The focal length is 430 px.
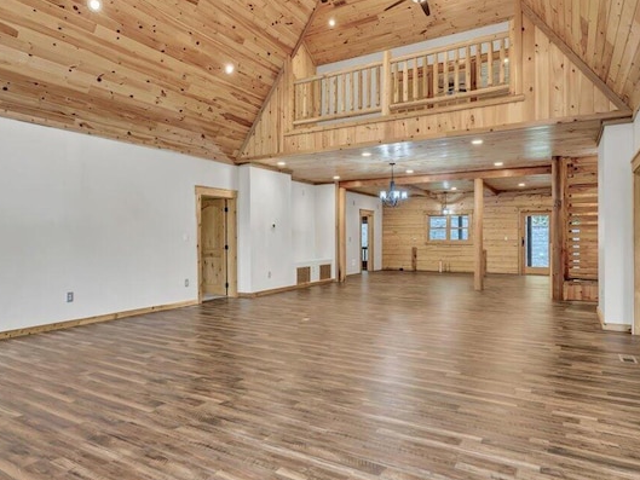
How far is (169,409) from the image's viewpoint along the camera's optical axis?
9.51 feet

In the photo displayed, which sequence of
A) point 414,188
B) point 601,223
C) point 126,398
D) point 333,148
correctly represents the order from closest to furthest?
point 126,398 < point 601,223 < point 333,148 < point 414,188

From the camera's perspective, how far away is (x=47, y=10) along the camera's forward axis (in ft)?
14.1

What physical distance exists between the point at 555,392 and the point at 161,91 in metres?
5.83

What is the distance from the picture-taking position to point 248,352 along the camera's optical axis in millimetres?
4358

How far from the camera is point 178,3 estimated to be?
5.19 meters

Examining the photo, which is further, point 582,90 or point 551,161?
point 551,161

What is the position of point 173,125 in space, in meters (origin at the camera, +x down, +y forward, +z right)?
(-1.79, 6.70, -2.29)

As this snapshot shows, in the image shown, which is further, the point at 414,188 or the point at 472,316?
the point at 414,188

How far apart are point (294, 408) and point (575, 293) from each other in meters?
6.59

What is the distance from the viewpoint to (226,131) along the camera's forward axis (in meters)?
7.57

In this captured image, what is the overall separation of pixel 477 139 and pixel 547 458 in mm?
5044

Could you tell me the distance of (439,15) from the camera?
758cm

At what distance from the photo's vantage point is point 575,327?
5.56m

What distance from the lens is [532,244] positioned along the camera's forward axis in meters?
13.1

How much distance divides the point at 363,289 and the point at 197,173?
4.32m

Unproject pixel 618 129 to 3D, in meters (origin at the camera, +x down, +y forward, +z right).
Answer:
(-1.35, 5.38, 3.66)

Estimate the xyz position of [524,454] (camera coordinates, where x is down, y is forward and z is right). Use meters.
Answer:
(1.14, 2.30, 1.09)

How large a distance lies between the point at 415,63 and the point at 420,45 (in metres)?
2.43

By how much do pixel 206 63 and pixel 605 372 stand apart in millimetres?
5984

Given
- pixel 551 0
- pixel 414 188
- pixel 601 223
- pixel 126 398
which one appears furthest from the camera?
pixel 414 188

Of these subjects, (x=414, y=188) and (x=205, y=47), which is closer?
(x=205, y=47)

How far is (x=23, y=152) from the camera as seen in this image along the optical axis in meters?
5.21
